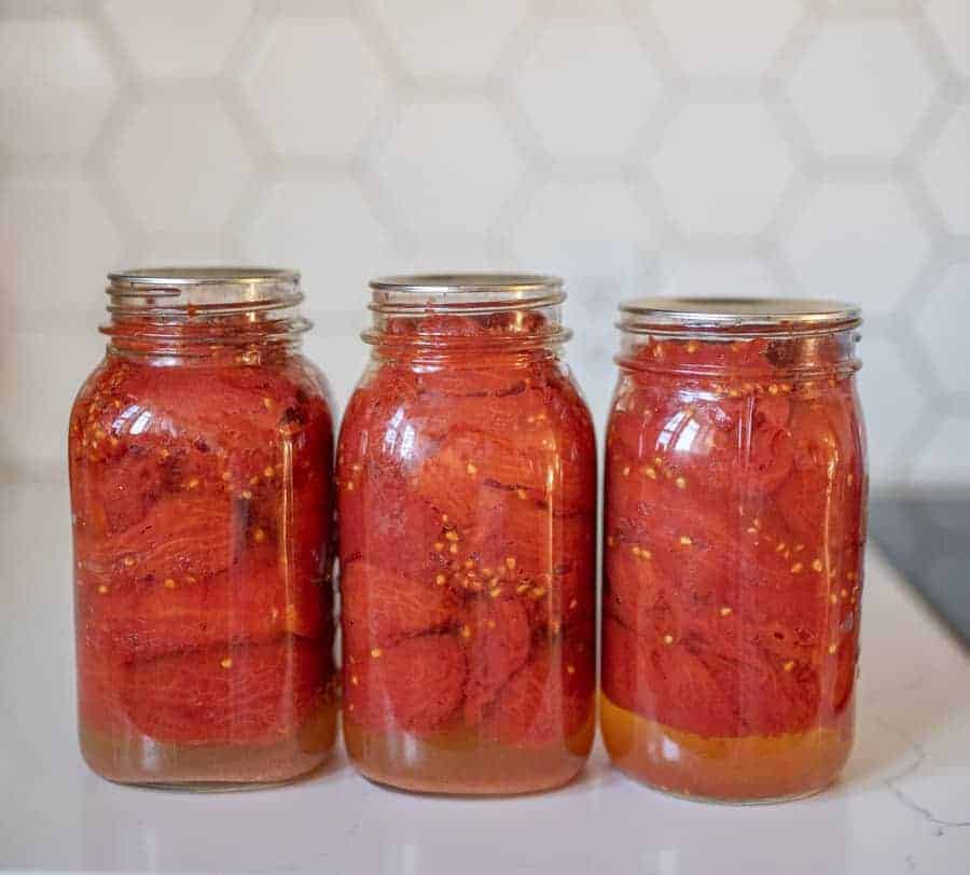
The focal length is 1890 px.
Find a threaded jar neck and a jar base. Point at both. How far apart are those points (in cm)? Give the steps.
Threaded jar neck: at (739, 336), depth ~ 63.6 cm
Jar base: at (210, 759), depth ~ 66.4 cm
Offset across the image ~ 23.4 cm
Depth offset = 66.4 - 63.6 = 2.8 cm
Straight-line distance = sqrt(offset across the image**2 + depth offset**2) = sqrt(23.4**2 + 2.8**2) = 23.6 cm
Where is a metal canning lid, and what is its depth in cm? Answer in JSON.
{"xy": [736, 315], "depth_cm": 63.6}
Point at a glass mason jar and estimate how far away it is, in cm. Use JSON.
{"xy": [467, 542], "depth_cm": 64.5}
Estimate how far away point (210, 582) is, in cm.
65.4
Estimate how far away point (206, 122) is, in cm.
98.8
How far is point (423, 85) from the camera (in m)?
0.978
